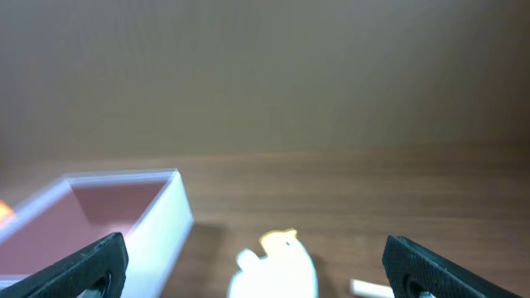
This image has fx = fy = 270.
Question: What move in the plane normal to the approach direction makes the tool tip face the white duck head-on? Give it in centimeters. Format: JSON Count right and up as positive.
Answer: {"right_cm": 1.3, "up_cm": -13.8}

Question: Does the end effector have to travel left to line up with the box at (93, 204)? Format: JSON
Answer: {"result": true}

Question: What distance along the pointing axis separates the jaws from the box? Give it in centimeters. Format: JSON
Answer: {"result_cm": 28.3}

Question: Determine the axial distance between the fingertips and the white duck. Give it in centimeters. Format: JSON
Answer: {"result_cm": 10.3}

